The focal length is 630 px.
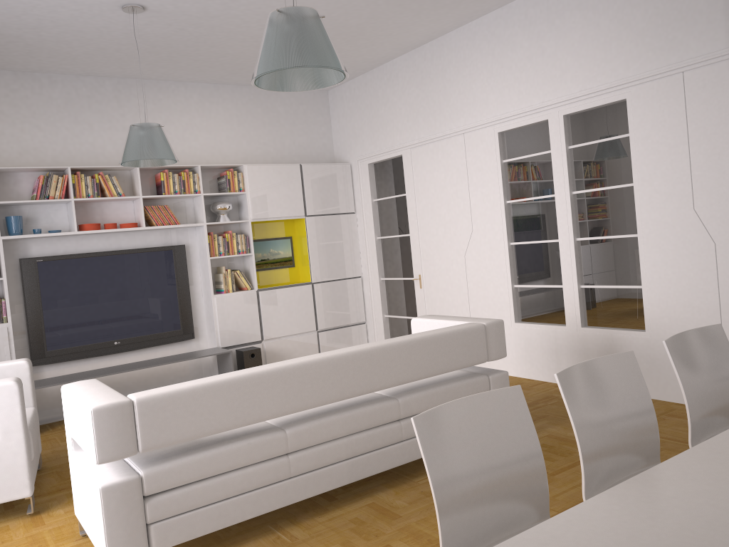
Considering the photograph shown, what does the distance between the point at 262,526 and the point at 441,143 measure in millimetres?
4496

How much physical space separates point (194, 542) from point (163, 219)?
4255 mm

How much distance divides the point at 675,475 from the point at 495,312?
4543 mm

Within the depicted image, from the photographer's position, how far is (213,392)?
309cm

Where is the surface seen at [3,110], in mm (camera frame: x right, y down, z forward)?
(-3603, -1498, 6295)

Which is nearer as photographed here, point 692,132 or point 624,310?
point 692,132

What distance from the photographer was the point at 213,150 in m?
7.52

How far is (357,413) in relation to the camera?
357 cm

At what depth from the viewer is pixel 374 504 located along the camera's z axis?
3.51 meters

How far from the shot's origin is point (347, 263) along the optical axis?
807 cm

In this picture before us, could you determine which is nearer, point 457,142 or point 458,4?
point 458,4

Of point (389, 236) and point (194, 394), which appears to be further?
point (389, 236)

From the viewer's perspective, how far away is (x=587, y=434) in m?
2.25

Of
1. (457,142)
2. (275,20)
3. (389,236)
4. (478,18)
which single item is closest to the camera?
(275,20)

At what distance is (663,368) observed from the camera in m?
4.89

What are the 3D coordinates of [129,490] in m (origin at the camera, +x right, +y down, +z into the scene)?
(-1.06, 1.04, 2.85)

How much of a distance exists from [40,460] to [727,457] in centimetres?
451

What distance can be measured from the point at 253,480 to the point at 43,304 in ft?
13.5

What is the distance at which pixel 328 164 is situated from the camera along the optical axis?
313 inches

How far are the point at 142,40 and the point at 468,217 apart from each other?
3.56m

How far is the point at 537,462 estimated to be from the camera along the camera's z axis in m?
2.09

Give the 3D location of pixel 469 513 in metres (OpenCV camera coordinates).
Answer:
(0.32, 0.77, 1.92)

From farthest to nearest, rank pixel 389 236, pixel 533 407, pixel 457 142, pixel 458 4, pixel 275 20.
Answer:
pixel 389 236, pixel 457 142, pixel 458 4, pixel 533 407, pixel 275 20
